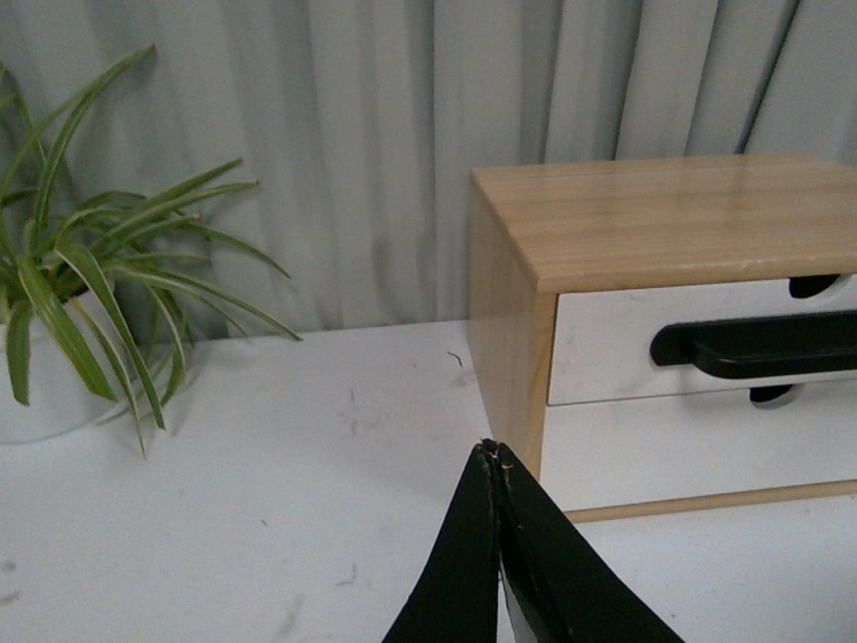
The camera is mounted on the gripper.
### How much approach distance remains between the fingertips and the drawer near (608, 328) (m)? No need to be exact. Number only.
0.20

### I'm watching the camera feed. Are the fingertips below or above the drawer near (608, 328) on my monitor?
below

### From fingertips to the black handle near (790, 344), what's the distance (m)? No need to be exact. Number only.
0.29

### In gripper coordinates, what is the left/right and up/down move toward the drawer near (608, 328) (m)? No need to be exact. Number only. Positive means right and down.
(0.10, 0.09)

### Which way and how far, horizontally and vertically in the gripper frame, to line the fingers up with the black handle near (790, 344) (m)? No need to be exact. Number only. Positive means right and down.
(0.20, 0.09)

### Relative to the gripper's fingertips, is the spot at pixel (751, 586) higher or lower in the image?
lower

